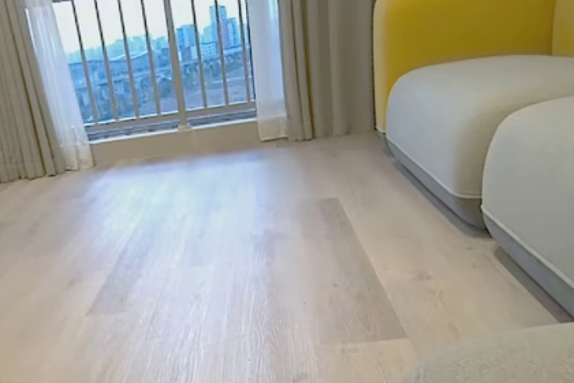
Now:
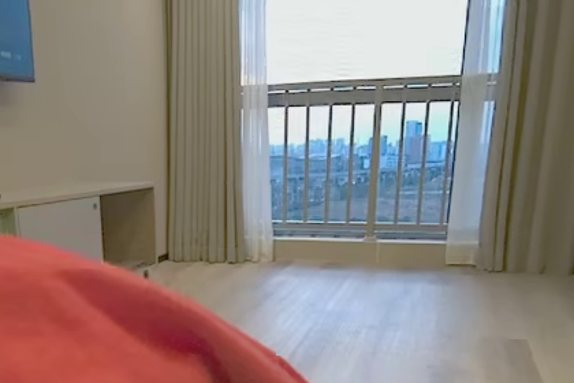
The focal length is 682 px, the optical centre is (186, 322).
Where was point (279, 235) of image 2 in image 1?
[94, 139]
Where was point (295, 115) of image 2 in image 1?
[84, 8]
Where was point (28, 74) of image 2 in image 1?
out of view
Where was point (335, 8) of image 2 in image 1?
out of view
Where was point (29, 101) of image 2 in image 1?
out of view
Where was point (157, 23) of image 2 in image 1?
out of view
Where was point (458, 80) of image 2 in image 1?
out of view
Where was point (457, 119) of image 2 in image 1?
out of view
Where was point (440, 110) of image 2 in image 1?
out of view
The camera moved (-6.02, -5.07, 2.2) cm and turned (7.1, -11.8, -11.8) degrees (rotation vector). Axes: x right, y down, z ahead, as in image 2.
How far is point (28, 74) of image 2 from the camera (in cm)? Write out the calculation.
Match in image 1: out of view, so can't triangulate
Depth: about 247.0 cm
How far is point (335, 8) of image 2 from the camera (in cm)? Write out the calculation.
Match in image 1: out of view, so can't triangulate
Depth: about 369.0 cm
